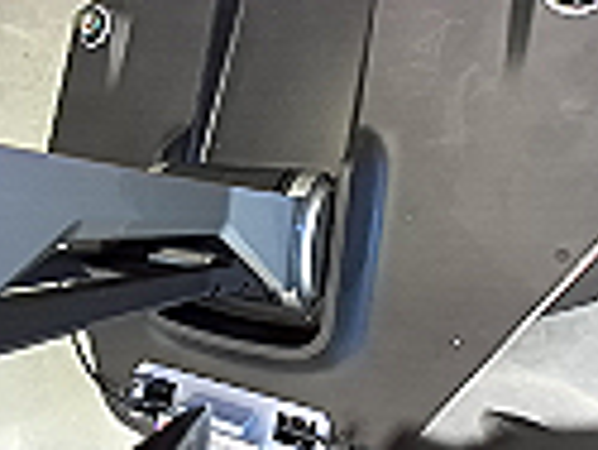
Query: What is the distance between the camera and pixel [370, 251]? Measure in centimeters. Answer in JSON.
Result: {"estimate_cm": 38.4}
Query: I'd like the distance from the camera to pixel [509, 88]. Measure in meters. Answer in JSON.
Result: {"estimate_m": 0.376}
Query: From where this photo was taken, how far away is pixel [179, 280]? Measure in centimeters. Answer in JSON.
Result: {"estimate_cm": 24.3}
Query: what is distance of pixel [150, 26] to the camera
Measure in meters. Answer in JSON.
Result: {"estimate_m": 0.528}
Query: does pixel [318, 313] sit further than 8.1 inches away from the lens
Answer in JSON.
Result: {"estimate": true}
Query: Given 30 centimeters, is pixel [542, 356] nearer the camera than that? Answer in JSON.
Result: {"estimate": false}
